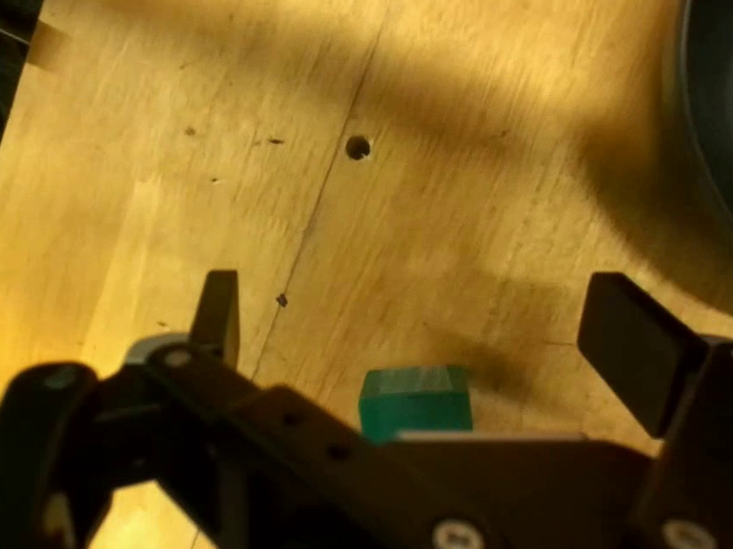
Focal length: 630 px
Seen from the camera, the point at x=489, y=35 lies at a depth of 26.1 cm.
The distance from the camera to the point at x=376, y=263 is 27.0 cm.
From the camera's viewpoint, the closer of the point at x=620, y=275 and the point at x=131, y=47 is the point at x=620, y=275.
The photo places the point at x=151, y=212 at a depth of 27.7 cm.
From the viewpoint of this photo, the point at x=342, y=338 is 27.2 cm away.
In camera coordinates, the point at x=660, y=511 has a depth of 7.5 cm.
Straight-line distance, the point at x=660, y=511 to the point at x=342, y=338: 20.2 cm.
